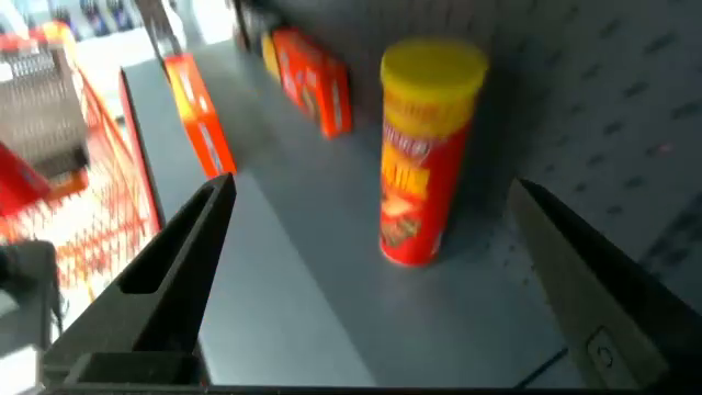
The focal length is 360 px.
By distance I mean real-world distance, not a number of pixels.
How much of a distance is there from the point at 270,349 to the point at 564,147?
303 millimetres

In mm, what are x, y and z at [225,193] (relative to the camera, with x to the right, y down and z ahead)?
(-40, -1, 115)

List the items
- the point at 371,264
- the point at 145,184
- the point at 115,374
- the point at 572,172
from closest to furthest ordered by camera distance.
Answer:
the point at 115,374 → the point at 572,172 → the point at 371,264 → the point at 145,184

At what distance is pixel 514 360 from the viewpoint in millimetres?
324

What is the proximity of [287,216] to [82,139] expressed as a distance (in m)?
0.511

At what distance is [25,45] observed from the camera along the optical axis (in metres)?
0.979

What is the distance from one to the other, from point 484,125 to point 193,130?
0.325m

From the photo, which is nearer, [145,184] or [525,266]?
[525,266]

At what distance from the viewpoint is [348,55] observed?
19.50 inches

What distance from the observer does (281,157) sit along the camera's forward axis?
0.532 m

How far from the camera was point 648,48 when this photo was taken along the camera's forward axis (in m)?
0.188

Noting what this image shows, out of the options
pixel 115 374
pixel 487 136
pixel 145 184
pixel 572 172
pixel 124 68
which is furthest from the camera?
pixel 124 68

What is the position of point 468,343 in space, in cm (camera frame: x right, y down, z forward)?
(11.2, 13.8, 33.6)

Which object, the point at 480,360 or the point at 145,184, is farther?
the point at 145,184

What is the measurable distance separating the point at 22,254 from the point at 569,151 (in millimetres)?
703

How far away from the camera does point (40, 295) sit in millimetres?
498

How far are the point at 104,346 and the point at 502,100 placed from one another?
30.0cm

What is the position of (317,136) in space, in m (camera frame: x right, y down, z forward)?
(-0.049, -0.093, 0.559)

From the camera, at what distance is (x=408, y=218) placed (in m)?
0.334

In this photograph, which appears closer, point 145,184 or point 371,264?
point 371,264

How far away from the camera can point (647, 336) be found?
67 millimetres

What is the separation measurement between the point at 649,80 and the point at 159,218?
0.501 meters

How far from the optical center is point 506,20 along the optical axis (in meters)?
0.257
